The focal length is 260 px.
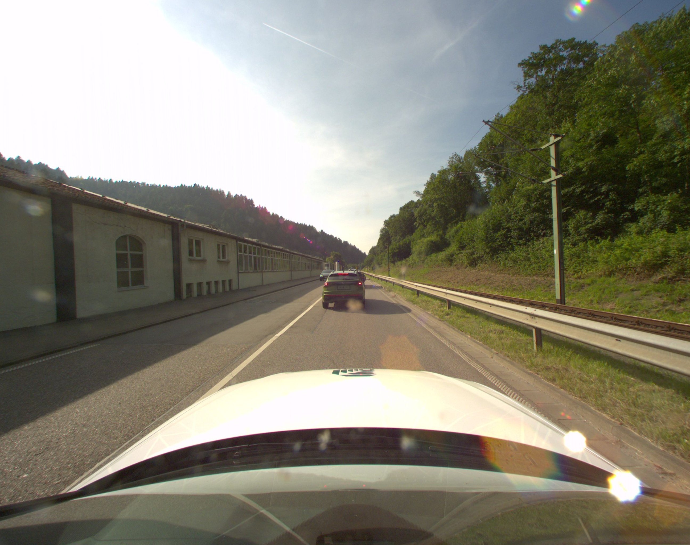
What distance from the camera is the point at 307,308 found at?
10.3 meters

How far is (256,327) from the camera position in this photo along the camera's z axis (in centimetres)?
683

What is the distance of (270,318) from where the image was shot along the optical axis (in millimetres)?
8207

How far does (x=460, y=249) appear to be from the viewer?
1502 inches

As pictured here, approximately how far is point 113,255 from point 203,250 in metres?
6.11

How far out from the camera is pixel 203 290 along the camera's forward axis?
15.7m

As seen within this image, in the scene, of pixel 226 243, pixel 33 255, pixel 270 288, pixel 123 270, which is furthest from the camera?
pixel 270 288

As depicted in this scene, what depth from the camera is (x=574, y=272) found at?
1732 centimetres

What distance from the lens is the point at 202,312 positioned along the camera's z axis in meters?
9.68

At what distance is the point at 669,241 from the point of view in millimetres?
12701

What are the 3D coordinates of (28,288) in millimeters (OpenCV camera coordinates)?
(-9061, 498, 7277)

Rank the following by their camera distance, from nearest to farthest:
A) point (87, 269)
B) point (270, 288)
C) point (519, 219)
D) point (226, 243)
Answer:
point (87, 269) < point (226, 243) < point (270, 288) < point (519, 219)

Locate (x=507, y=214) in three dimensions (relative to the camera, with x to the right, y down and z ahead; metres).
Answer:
(16.05, -5.68, 26.30)

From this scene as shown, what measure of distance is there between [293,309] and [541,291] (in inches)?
626

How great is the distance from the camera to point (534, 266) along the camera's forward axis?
21148 mm

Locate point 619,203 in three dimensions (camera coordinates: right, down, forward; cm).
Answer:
(2180, -536, 2084)

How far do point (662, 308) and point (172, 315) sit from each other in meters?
19.0

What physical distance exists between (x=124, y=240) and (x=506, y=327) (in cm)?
1373

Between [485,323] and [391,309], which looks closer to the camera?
[485,323]

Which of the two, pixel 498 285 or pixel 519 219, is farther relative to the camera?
pixel 519 219

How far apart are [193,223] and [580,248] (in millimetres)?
26030

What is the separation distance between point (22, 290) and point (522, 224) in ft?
100

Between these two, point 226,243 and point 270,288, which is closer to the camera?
point 226,243
